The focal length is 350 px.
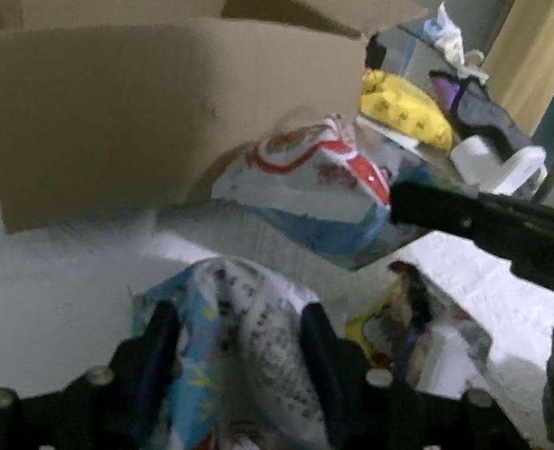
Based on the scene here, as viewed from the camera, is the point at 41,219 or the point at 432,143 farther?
the point at 432,143

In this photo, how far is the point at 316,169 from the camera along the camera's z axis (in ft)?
0.521

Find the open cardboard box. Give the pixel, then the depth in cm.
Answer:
(155, 115), 17.3 cm

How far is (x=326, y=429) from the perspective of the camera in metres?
0.078

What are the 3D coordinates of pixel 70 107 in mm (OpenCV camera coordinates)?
(-102, -60, 143)

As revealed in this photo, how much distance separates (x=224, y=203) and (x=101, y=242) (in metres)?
0.098

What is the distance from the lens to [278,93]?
0.703 ft

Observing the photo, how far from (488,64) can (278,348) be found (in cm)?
78.2

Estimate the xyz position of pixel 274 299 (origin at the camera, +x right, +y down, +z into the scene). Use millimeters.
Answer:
(-1, 24, 107)

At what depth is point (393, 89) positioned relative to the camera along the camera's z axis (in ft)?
1.211

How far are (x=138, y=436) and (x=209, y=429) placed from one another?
0.025m

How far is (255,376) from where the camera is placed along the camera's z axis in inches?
3.64

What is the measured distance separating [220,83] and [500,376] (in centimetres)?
29.2

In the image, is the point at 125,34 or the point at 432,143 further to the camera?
the point at 432,143

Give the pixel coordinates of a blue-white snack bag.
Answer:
[239, 352]

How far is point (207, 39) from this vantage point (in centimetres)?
17.0

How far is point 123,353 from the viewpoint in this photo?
8.4 cm

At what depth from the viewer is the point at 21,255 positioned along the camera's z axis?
17.4 centimetres

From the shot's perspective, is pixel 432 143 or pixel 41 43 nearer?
pixel 41 43
